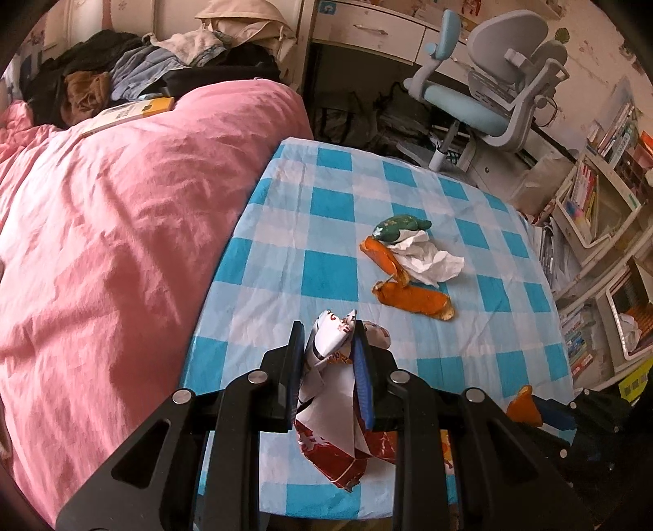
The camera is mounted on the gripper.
how far away is the pink quilt located at (122,228) from the camera in this shot
I need it in millimetres. 179
how far away is the crumpled white tissue located at (424,255) from the camera in this shot
I need it in millimetres. 257
how far away is the blue checked table located at (285,228) from the camera in this shot
I need it in millimetres. 275
how far away is the point at (378,141) from the camera in this shot
I need it in millimetres. 1208
how far away is the dark green wrapper located at (402,226) from the camera in this shot
I need it in millimetres. 262
how far away is the point at (253,166) from the camera in this shot
I need it in millimetres. 328
Which of these is closer to the viewer: the point at (354,84) or the point at (161,81)? point at (161,81)
